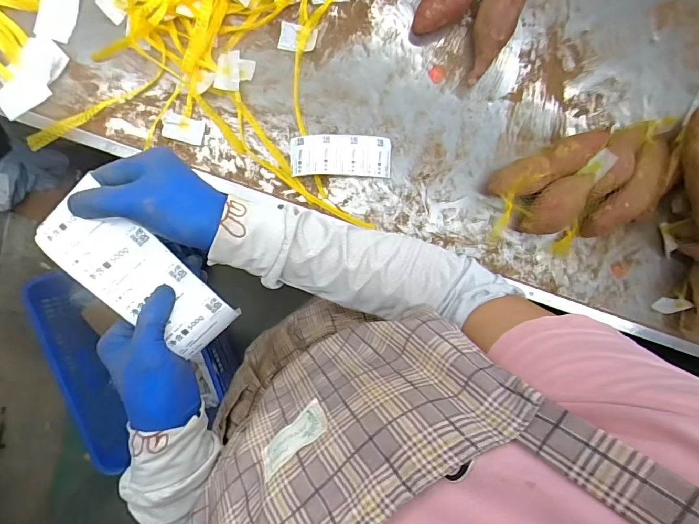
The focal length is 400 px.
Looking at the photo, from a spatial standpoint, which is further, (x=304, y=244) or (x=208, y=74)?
(x=208, y=74)

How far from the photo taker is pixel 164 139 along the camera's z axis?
59.2 centimetres

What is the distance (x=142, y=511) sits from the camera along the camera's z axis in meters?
0.323

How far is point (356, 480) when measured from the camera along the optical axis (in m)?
0.228

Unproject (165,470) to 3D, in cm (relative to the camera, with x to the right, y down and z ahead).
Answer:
(-14.8, 16.8, 32.0)

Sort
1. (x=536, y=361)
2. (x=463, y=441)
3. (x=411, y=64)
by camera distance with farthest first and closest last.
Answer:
(x=411, y=64) > (x=536, y=361) > (x=463, y=441)

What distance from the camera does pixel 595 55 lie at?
0.578 meters

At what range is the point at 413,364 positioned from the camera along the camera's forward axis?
284 millimetres

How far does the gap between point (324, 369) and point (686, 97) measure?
0.611 metres

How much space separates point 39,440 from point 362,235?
1.619 metres

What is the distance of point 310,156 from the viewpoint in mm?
584

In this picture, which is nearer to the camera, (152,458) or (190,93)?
(152,458)

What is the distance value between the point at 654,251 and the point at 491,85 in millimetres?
332

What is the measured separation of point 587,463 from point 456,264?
0.197 metres

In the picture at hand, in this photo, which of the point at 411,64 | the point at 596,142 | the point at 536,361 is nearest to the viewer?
the point at 536,361

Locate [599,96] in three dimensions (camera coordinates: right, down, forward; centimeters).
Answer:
(36.3, -24.0, 57.7)

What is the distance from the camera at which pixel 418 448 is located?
8.79 inches

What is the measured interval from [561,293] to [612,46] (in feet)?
1.205

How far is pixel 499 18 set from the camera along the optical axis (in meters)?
0.539

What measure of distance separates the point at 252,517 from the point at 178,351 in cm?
16.2

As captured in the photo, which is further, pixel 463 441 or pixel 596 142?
pixel 596 142

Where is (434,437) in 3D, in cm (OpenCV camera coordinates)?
(4.8, 9.9, 22.4)

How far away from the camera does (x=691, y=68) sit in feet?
1.853
